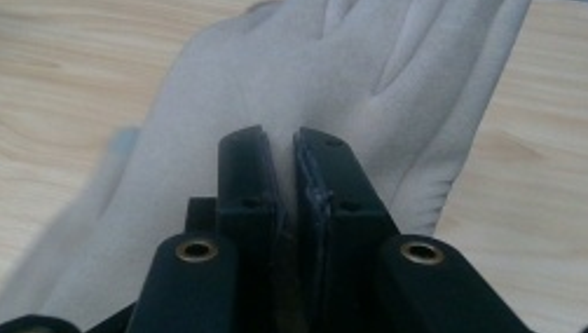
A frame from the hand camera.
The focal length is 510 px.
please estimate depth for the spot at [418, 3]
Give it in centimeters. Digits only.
13.3
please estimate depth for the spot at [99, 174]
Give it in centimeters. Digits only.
29.4
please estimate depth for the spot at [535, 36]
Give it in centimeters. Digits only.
40.3
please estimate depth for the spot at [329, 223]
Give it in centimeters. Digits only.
7.5
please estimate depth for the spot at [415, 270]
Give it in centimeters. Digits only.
6.9
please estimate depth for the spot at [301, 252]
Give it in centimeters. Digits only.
8.8
